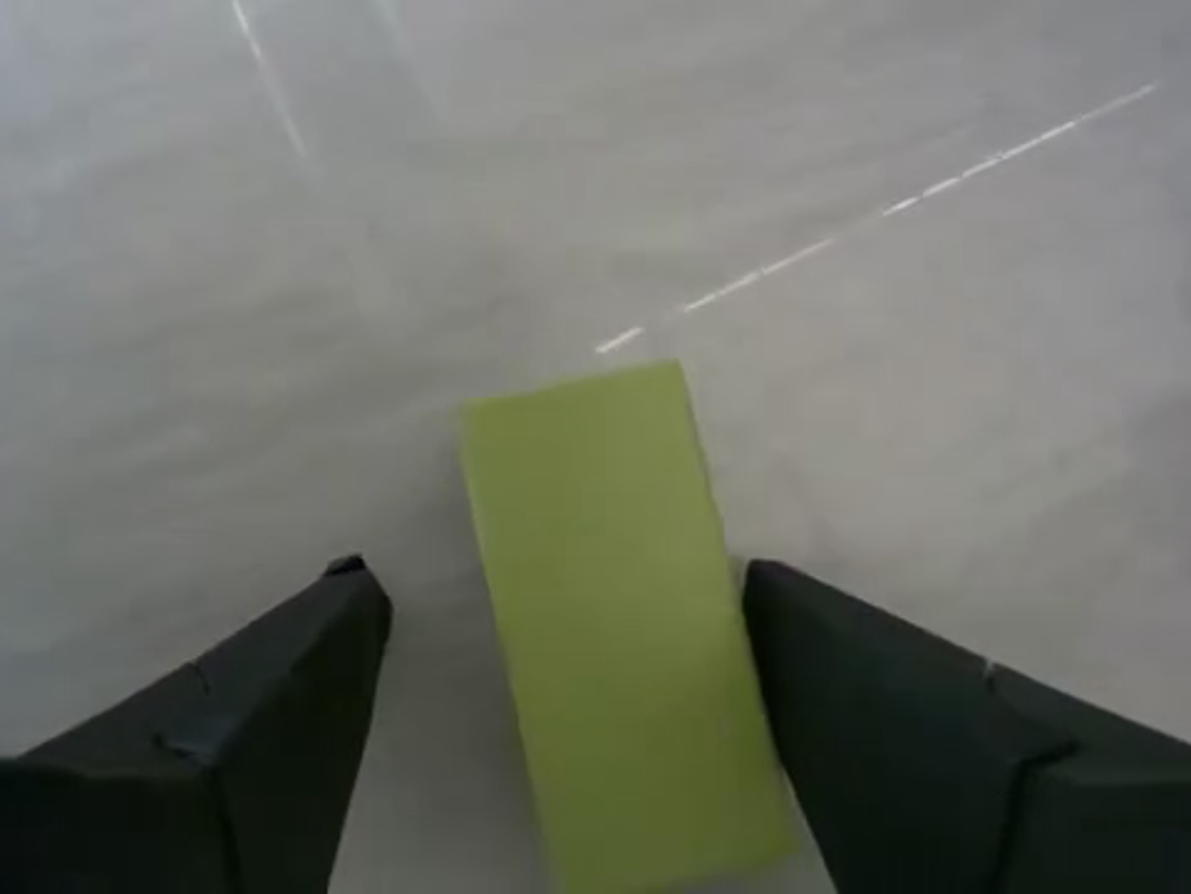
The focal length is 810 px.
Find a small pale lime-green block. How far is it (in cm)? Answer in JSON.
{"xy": [599, 530], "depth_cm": 9.2}
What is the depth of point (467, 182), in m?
0.115
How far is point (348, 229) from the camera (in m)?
0.114
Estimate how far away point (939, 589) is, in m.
0.112
